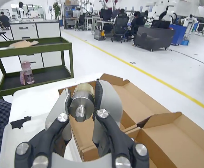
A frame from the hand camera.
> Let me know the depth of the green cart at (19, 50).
27.8 inches
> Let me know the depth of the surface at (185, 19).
195.6 inches
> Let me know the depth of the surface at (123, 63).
108.6 inches
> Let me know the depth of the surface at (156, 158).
13.1 inches
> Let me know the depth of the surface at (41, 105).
20.4 inches
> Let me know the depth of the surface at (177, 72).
101.9 inches
